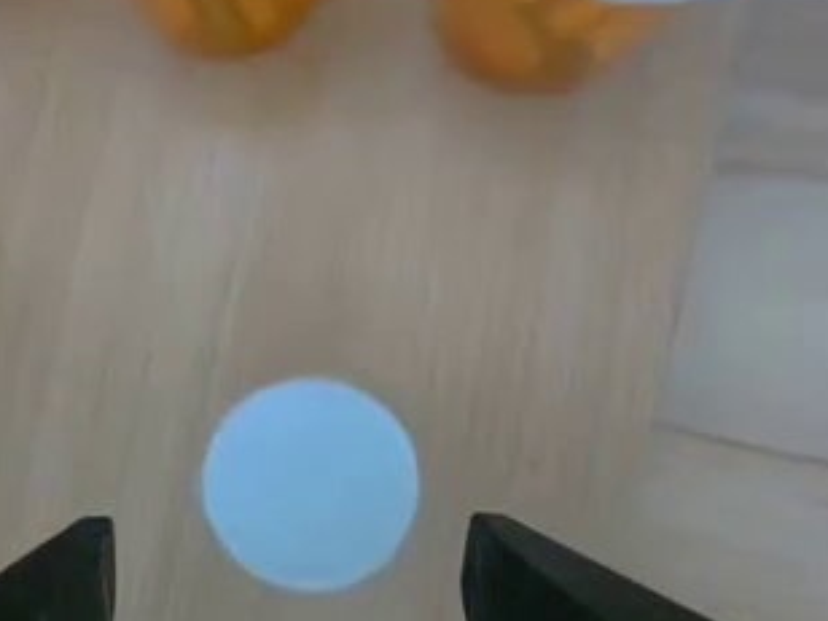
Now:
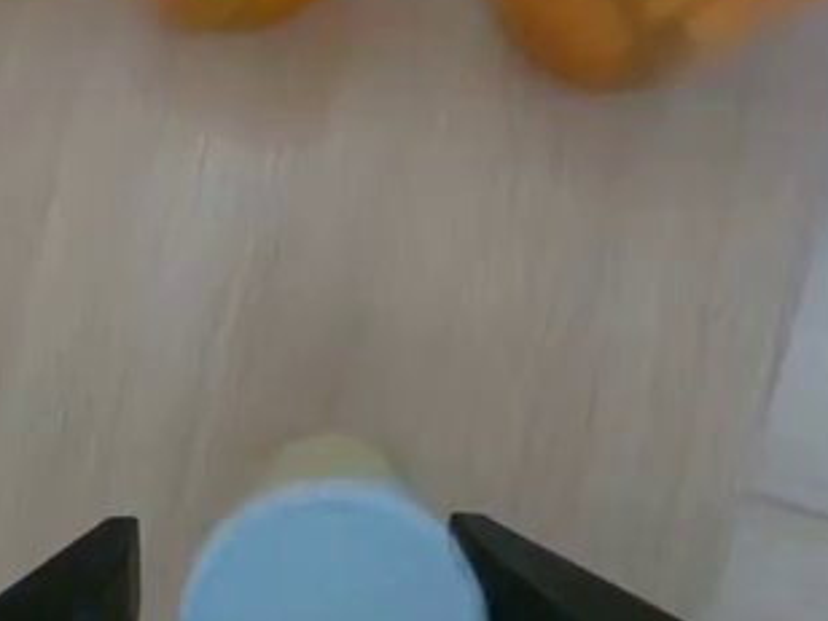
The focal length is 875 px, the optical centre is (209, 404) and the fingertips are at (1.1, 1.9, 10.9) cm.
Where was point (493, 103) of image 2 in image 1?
[442, 107]
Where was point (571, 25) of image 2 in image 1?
[495, 44]
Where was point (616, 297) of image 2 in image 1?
[545, 264]
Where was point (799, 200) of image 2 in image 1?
[693, 180]
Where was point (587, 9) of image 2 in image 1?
[506, 31]
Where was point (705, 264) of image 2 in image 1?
[615, 235]
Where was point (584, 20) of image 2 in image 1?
[504, 40]
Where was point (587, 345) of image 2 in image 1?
[522, 307]
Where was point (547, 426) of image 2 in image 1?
[493, 372]
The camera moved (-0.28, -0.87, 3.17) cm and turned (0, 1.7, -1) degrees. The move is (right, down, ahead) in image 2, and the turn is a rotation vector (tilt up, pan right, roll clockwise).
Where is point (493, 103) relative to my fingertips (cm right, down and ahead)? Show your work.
Same point in image 1: (442, 107)
Lens distortion: small
With the camera's turn undone = (442, 107) rotated by (0, -1.7, 1) degrees = (419, 113)
Parallax in x = 419 - 493 = -74 px
Pixels from centre = 419 - 209 = 210 px
Depth = (focal length * move right - pixels from centre * move ahead) / parallax = (875 * (-0.28) - 210 * 3.17) / (-74) = (-245 - 665.7) / (-74) = -910.7 / (-74) = 12.3 cm
Right of the camera = (x - centre x) * depth / focal length = (493 - 209) * 12.3 / 875 = 4.0 cm
Down from the camera = (y - centre y) * depth / focal length = (103 - 404) * 12.3 / 875 = -4.2 cm
From the fingertips = (right, down, depth) - fingertips = (4.0, -4.2, 12.3) - (1.1, 1.9, 10.9) = (2.9, -6.1, 1.4) cm
Would the fingertips close on that exact spot? no
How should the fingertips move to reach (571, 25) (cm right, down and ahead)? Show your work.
Same point in image 1: (495, 44)
Lens distortion: small
With the camera's turn undone = (495, 44) rotated by (0, -1.7, 1) degrees = (473, 52)
Parallax in x = 473 - 571 = -98 px
Pixels from centre = 473 - 209 = 264 px
Depth = (focal length * move right - pixels from centre * move ahead) / parallax = (875 * (-0.28) - 264 * 3.17) / (-98) = (-245 - 836.88) / (-98) = -1081.88 / (-98) = 11.0 cm
Right of the camera = (x - centre x) * depth / focal length = (571 - 209) * 11.0 / 875 = 4.6 cm
Down from the camera = (y - centre y) * depth / focal length = (25 - 404) * 11.0 / 875 = -4.8 cm
From the fingertips = (right, down, depth) - fingertips = (4.6, -4.8, 11.0) - (1.1, 1.9, 10.9) = (3.5, -6.7, 0.1) cm
Would the fingertips close on that exact spot? no
